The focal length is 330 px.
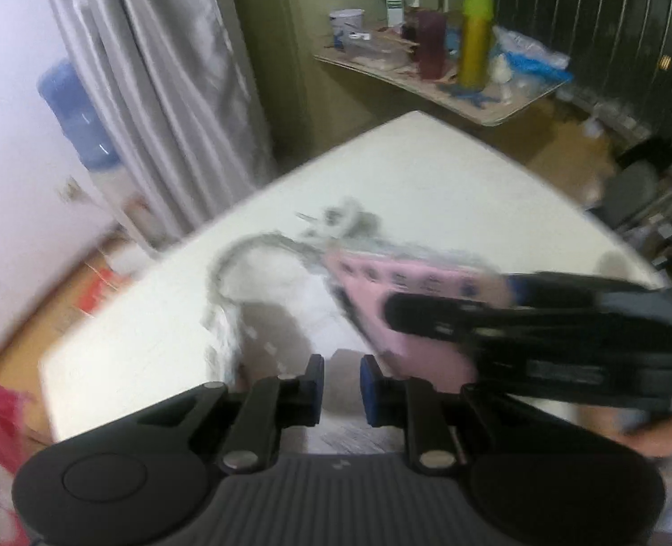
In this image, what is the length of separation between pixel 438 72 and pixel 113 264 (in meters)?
1.220

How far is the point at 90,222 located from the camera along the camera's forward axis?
1.025m

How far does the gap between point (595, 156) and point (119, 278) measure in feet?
6.377

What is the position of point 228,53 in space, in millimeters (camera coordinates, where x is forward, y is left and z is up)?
(510, 204, 420)

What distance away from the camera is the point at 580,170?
99.5 cm

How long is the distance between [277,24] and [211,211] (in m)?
0.609

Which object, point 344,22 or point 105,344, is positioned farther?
point 344,22

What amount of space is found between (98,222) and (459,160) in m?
1.297

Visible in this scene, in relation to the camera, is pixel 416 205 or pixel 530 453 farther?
pixel 416 205

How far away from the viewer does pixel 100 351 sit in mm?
244

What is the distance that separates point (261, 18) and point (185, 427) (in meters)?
1.080

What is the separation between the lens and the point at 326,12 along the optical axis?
738mm

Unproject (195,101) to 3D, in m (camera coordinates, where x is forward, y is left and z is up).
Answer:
(0.578, 0.290, 0.357)

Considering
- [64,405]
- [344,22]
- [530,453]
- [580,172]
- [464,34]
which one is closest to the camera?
[530,453]

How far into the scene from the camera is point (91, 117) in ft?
2.141

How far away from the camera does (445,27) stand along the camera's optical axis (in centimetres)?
56.1

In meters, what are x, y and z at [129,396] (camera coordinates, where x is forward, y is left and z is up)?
(0.218, 0.168, -0.098)

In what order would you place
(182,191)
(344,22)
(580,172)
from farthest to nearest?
1. (580,172)
2. (182,191)
3. (344,22)

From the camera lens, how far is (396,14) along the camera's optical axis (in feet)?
2.110

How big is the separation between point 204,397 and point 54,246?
1.389m

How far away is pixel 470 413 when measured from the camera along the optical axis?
0.257ft

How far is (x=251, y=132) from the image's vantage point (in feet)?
2.189

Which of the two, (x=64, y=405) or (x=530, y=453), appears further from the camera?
(x=64, y=405)
